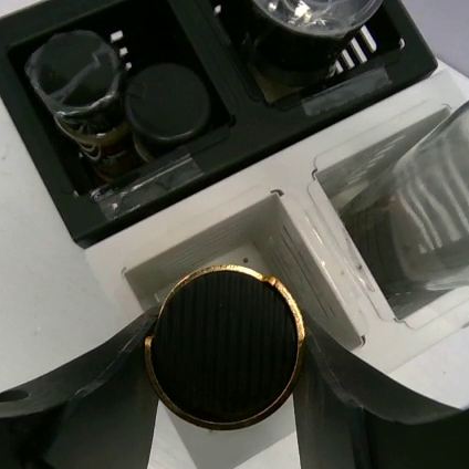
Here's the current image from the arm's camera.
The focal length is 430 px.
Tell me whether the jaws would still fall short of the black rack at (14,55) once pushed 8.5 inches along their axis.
no
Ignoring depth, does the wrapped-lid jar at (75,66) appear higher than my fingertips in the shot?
yes
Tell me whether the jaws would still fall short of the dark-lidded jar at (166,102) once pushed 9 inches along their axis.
no
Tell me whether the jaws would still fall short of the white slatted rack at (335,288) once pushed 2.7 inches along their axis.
no
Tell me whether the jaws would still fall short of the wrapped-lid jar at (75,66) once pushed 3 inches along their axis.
yes
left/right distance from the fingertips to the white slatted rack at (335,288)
right 4.4 centimeters
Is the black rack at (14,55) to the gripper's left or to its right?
left
